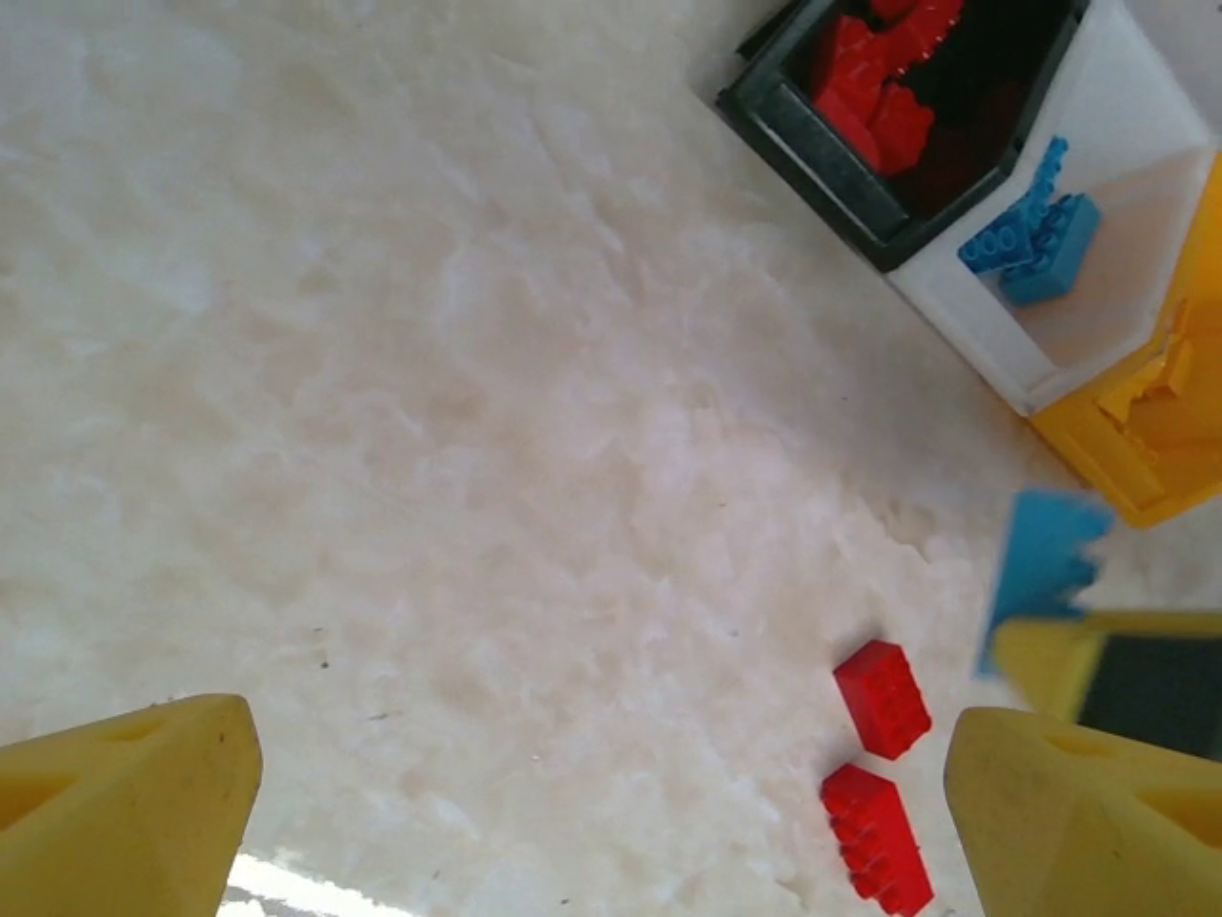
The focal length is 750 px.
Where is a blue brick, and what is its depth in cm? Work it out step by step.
Pixel: (1072, 224)
Endpoints: (1020, 304), (1093, 204)
Apparent size = √((1093 - 1020)² + (304 - 204)²) = 124 px
True size ≈ 7.0 cm
Distance = focal length × true size / apparent size = 750 × 7.0 / 124 = 42.3 cm
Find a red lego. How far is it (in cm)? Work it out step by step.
Pixel: (875, 679)
Endpoints: (862, 648), (904, 749)
Apparent size = √((904 - 862)² + (749 - 648)²) = 109 px
True size ≈ 5.2 cm
Distance = focal length × true size / apparent size = 750 × 5.2 / 109 = 35.8 cm
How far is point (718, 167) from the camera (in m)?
0.36
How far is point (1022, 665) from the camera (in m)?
0.22
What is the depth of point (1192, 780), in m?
0.07
